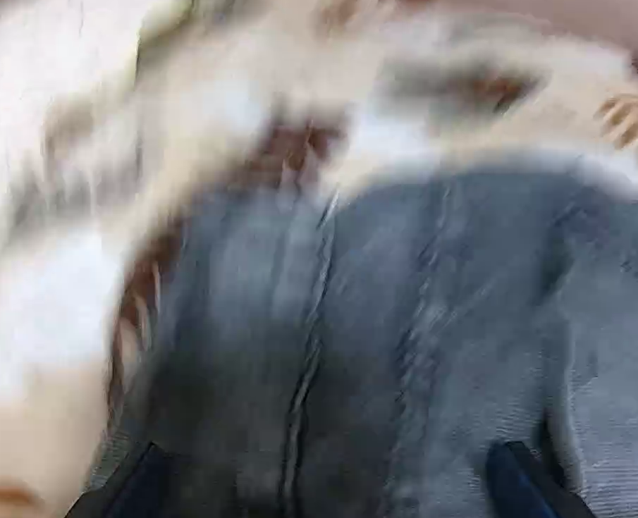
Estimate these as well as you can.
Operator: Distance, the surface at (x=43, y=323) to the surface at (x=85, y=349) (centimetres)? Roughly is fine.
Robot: 3 cm
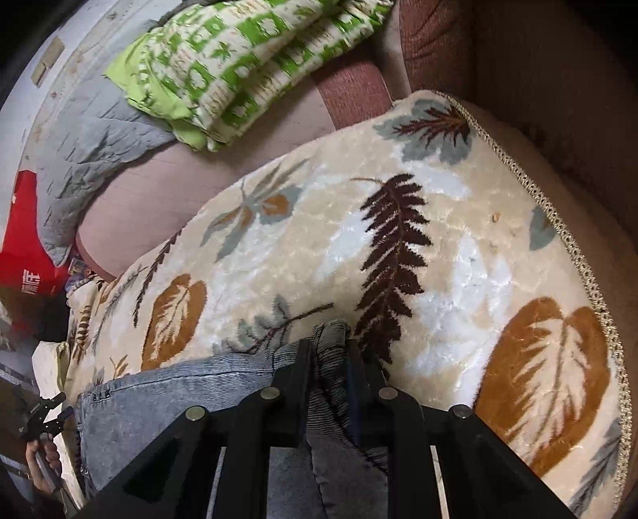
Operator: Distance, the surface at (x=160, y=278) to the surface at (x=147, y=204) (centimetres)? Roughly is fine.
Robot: 15 cm
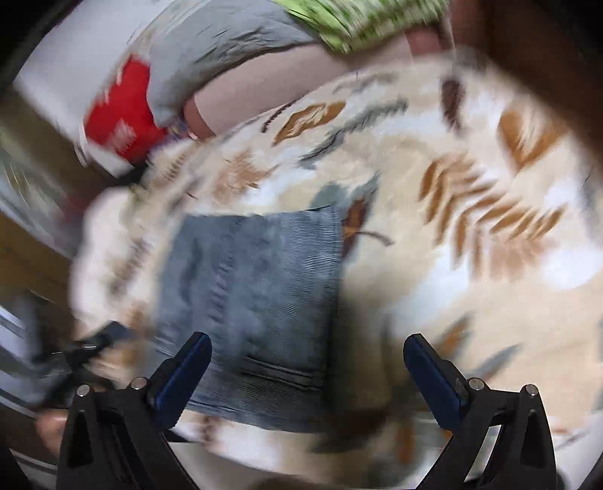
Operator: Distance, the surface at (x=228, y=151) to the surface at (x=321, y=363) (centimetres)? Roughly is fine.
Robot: 45 cm
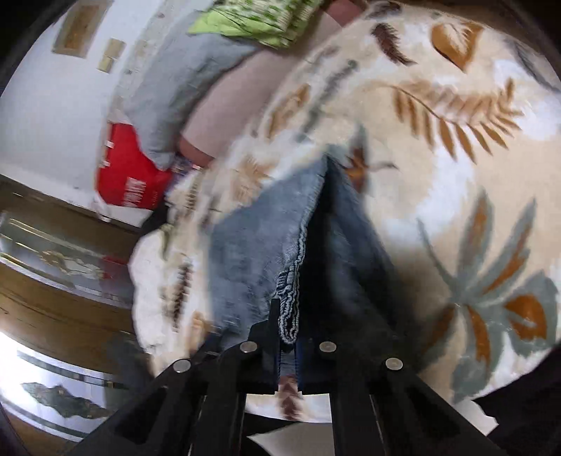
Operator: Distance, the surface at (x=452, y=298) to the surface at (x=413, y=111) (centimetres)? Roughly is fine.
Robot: 16 cm
